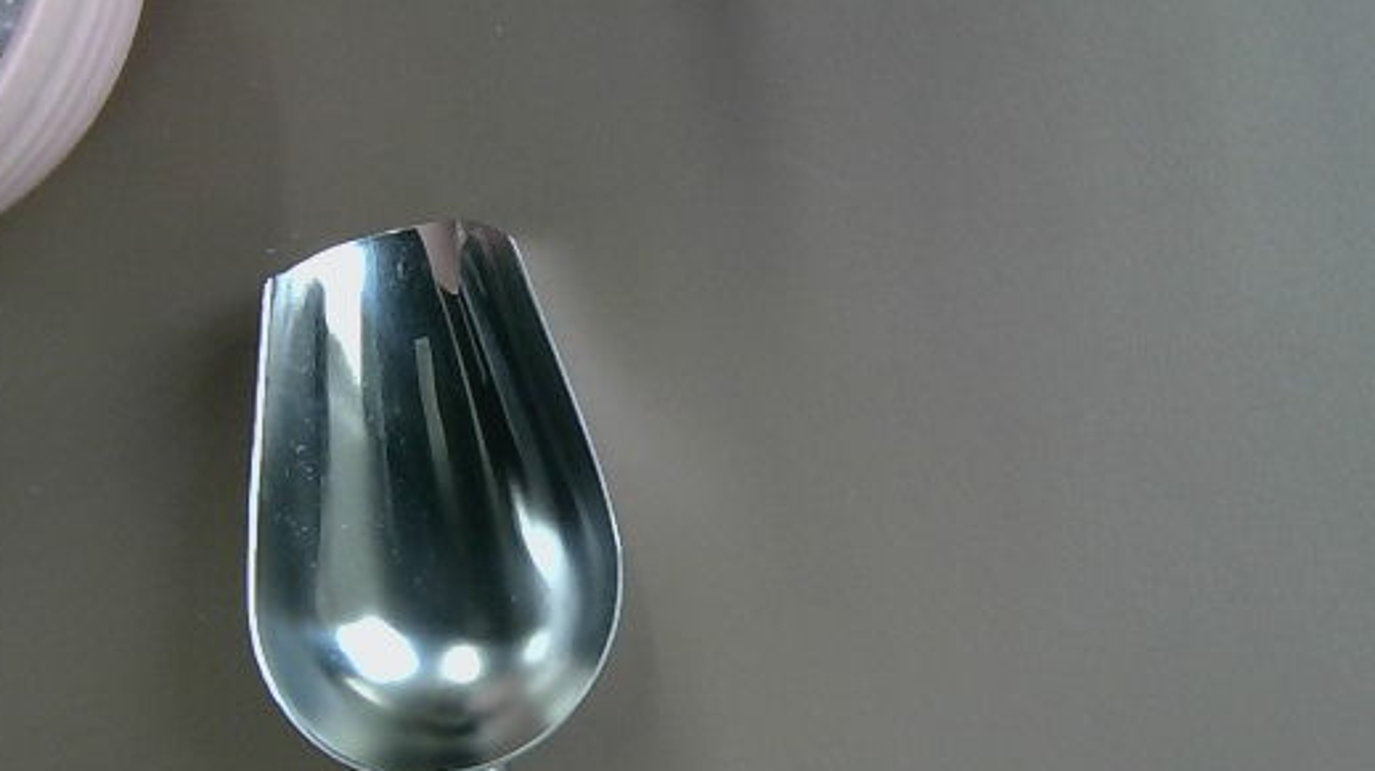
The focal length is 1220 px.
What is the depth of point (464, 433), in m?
0.323
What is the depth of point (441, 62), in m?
0.340
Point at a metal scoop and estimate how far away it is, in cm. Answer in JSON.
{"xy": [435, 555], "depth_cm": 32.2}
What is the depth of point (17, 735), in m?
0.362
